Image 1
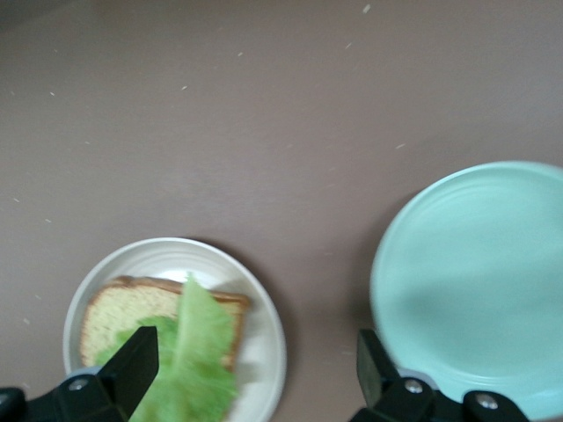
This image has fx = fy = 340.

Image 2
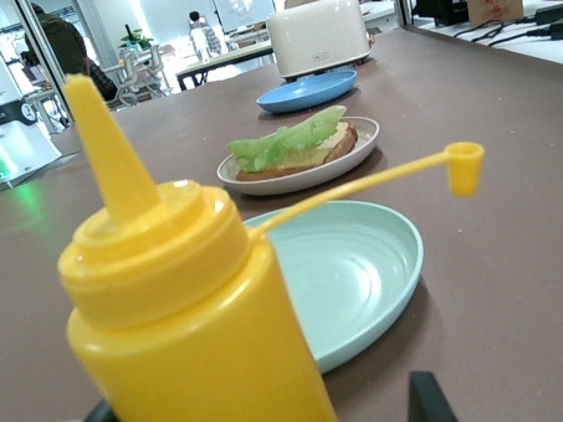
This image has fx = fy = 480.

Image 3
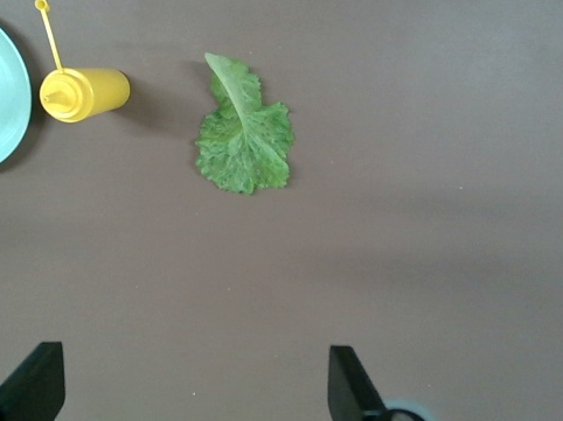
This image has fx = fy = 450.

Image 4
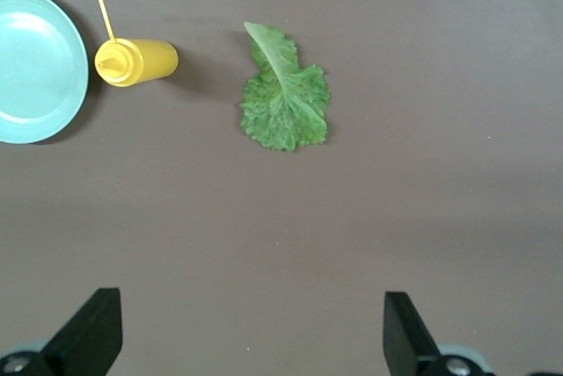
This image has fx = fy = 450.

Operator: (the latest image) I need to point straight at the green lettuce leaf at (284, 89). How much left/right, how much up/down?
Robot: 1.2 centimeters right, 7.4 centimeters up
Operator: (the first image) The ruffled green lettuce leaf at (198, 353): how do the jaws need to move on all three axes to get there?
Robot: 5.4 centimeters left, 6.0 centimeters down, 9.2 centimeters forward
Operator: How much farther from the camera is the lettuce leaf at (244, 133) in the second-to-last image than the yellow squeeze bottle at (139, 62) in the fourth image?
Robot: 7.3 centimeters
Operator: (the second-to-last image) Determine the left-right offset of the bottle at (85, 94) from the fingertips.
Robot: 11.5 centimeters left
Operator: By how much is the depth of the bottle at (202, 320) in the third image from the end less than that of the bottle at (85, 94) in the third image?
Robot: 31.2 centimeters
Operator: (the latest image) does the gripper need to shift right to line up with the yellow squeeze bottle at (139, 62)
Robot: No
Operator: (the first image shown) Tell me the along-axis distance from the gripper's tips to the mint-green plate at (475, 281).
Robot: Around 11.5 centimeters
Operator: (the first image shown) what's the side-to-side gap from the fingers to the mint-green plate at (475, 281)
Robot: 17.1 centimeters right
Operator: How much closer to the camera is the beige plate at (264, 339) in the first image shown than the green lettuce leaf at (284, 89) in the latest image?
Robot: 25.9 centimeters
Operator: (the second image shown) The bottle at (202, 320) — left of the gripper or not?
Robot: Yes
